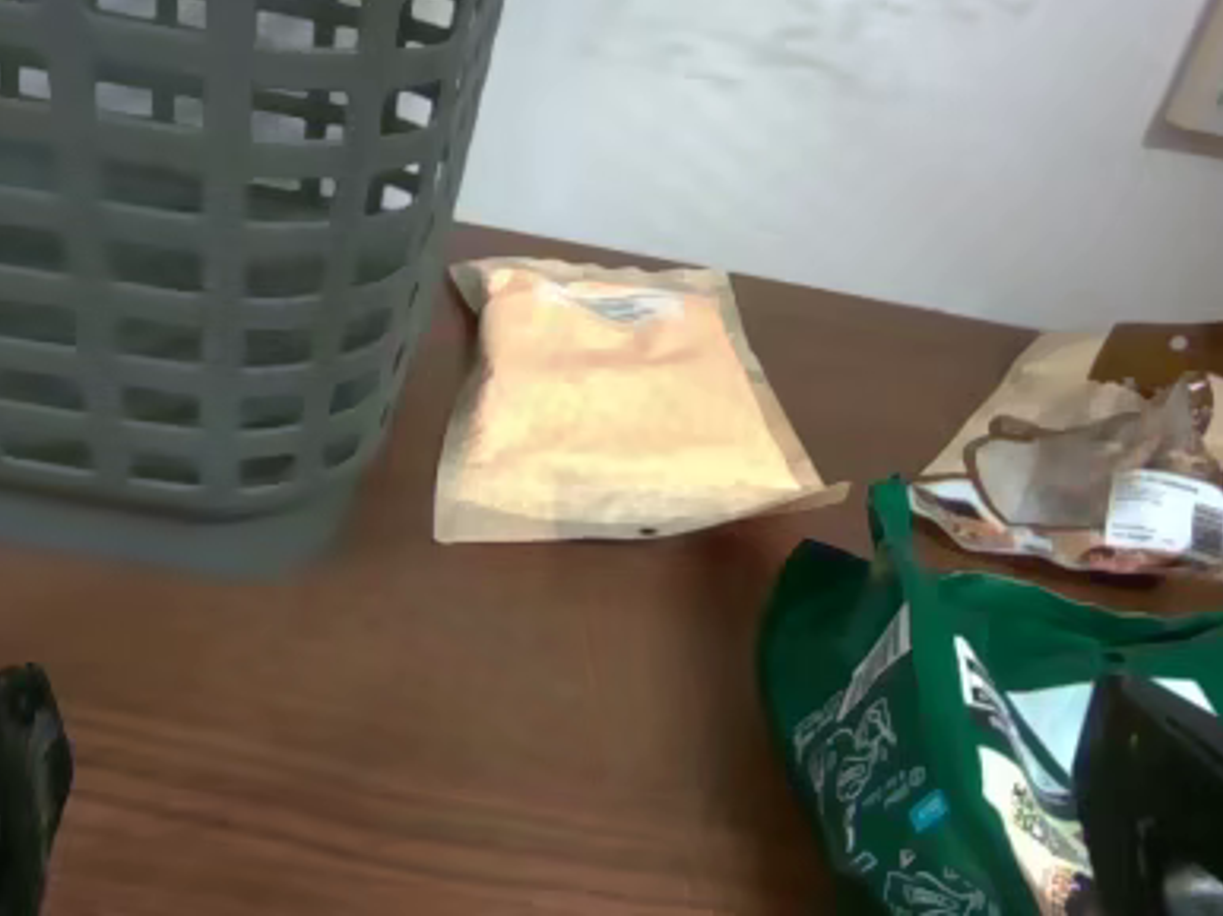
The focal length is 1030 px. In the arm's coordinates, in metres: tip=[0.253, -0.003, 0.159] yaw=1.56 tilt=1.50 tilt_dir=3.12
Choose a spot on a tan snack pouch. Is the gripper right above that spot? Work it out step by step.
Tan snack pouch: at (622, 438)
Going straight down, the gripper lands: below the picture
Gap right in the picture ≈ 0.046 m
Gap up in the picture ≈ 0.288 m
Picture right, in the arm's axes = (cos(yaw), sin(yaw)) = (cos(1.56), sin(1.56)) = (0.011, 1.000)
Picture up, in the arm's axes = (-sin(yaw), cos(yaw)) = (-1.000, 0.011)
Move = gap right × picture right + gap up × picture up = 0.046 × (0.011, 1.000) + 0.288 × (-1.000, 0.011) = (-0.287, 0.049) m
New position = tip + move = (0.253, -0.003) + (-0.287, 0.049) = (-0.034, 0.046) m
Distance to move = √((-0.287)² + 0.049²) = 0.291 m
Lined up (within 0.02 m)? 0.291 ≥ 0.02, so no
